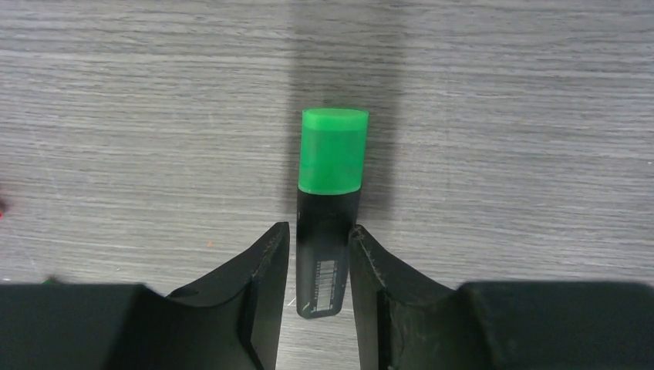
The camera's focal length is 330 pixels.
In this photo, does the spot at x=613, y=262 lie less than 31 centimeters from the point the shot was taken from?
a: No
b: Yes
b
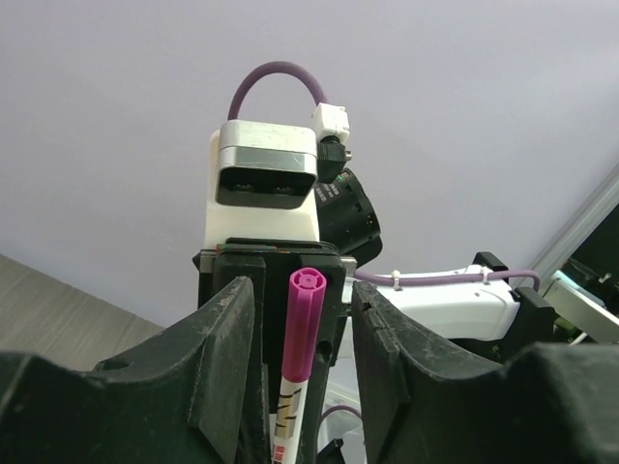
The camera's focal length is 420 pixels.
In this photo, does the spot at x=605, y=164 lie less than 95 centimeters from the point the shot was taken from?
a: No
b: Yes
b
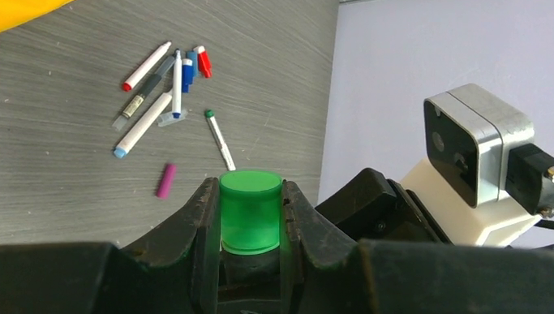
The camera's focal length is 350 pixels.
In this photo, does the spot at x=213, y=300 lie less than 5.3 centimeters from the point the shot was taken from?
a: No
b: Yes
a
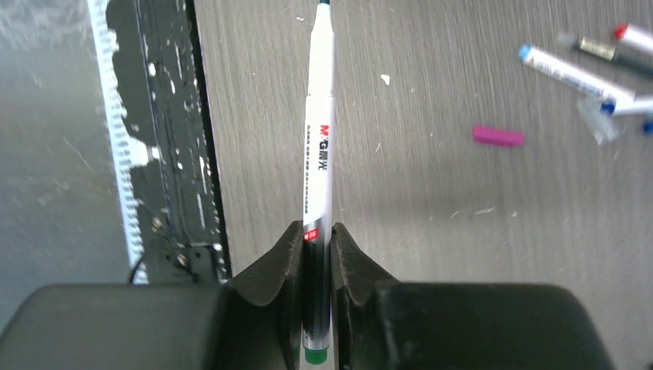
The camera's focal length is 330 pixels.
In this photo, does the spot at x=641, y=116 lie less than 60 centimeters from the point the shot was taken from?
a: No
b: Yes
b
